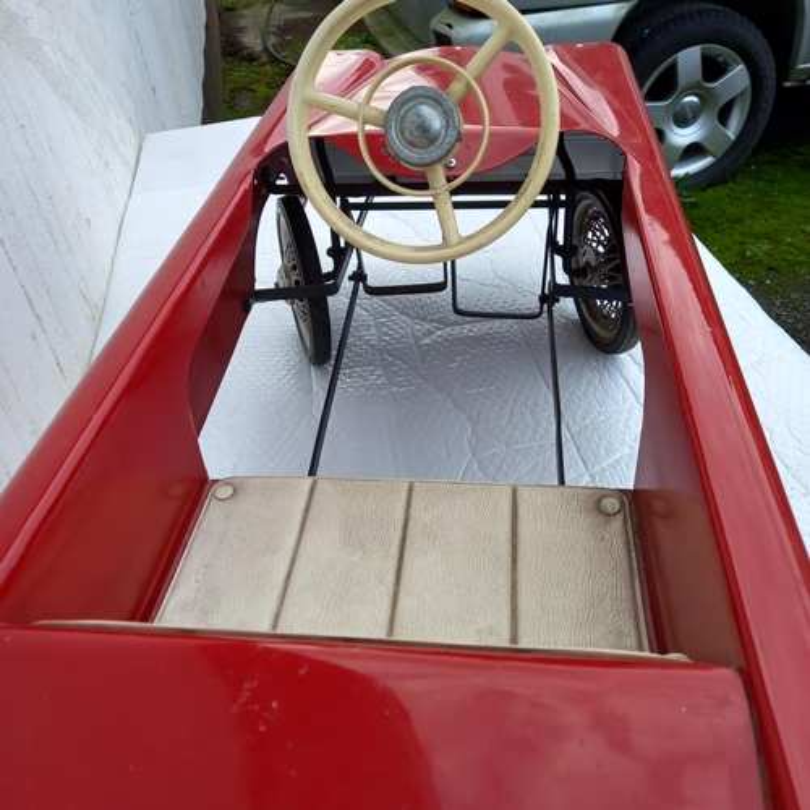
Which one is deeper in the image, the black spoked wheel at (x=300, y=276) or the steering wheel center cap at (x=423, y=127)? the black spoked wheel
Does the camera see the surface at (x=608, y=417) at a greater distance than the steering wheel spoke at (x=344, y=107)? yes
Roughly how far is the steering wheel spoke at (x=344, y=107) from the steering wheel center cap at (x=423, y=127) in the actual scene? 0.079 metres
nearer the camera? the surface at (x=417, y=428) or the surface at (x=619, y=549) the surface at (x=619, y=549)
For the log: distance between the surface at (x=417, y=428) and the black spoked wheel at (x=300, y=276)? 0.198 metres
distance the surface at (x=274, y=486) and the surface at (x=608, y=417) 0.397 metres
